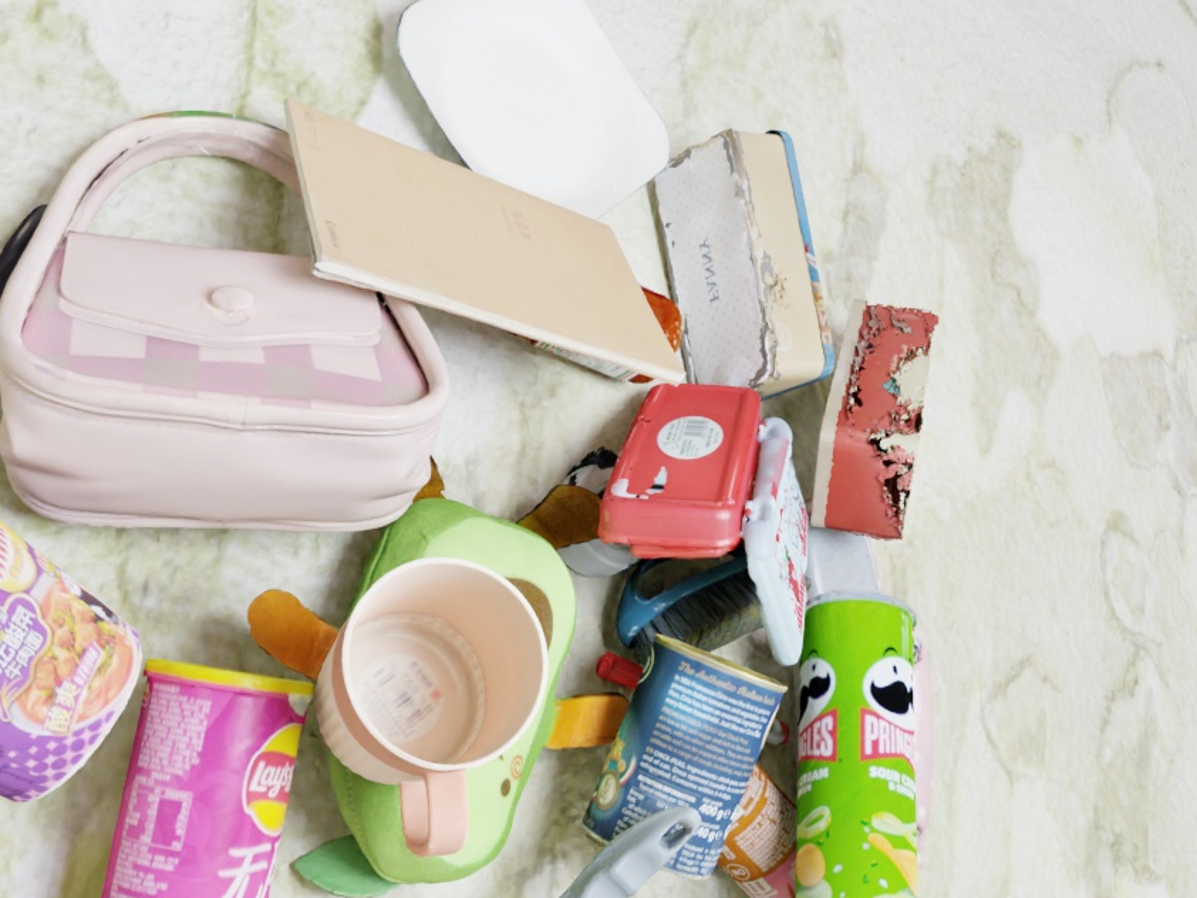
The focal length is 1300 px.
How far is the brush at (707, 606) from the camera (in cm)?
79.8
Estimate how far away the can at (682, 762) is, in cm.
69.1
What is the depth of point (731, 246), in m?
0.822
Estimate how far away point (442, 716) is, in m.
0.511
